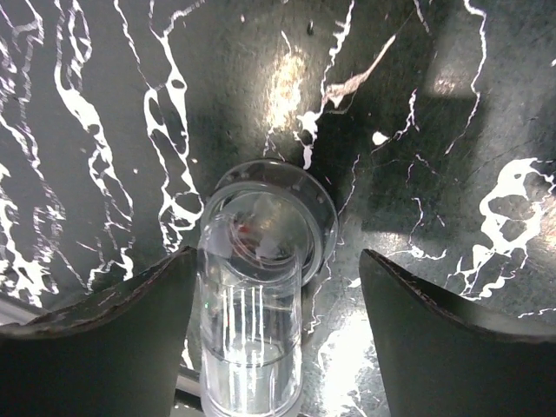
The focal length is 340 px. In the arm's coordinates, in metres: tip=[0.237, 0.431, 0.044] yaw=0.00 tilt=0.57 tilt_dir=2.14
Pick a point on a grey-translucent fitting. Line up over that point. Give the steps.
Grey-translucent fitting: at (300, 195)
Where the gripper would land: (277, 256)
Error right in the picture ≈ 0.006 m
Error up in the picture ≈ 0.024 m
Picture right, in the arm's axes = (cos(yaw), sin(yaw)) = (cos(0.00), sin(0.00)) = (1.000, 0.000)
Picture up, in the arm's axes = (-sin(yaw), cos(yaw)) = (0.000, 1.000)
Move = error right × picture right + error up × picture up = 0.006 × (1.000, 0.000) + 0.024 × (0.000, 1.000) = (0.006, 0.024) m
New position = tip + move = (0.237, 0.431) + (0.006, 0.024) = (0.243, 0.455) m
Length of the move = √(0.006² + 0.024²) = 0.025 m
Already lined up (within 0.02 m)? 0.025 ≥ 0.02, so no
